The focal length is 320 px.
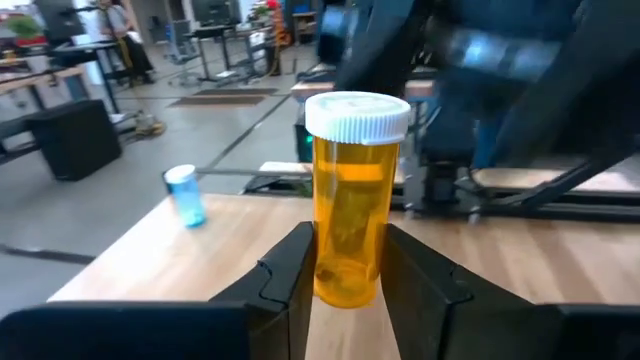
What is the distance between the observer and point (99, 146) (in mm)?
3051

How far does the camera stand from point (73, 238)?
2.069 meters

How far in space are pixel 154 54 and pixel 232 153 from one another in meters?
3.455

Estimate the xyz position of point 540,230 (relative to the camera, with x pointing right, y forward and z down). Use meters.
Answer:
(0.352, 0.518, 0.077)

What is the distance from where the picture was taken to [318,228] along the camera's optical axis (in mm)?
98

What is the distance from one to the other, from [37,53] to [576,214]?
4425mm

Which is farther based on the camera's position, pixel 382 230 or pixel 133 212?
pixel 133 212

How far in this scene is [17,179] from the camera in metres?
2.930

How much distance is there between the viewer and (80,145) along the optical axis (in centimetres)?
287.5

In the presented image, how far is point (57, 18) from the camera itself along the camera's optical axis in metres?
3.235

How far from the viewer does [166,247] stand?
0.317 m

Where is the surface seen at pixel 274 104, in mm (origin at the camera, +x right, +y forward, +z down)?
(-659, 4462, -1079)

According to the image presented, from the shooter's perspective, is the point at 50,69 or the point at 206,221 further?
the point at 50,69

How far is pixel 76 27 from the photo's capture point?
11.240 ft

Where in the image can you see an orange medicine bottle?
(349, 200)

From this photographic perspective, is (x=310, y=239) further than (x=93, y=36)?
No

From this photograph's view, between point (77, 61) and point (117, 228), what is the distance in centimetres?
248.3

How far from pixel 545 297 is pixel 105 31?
4777 millimetres
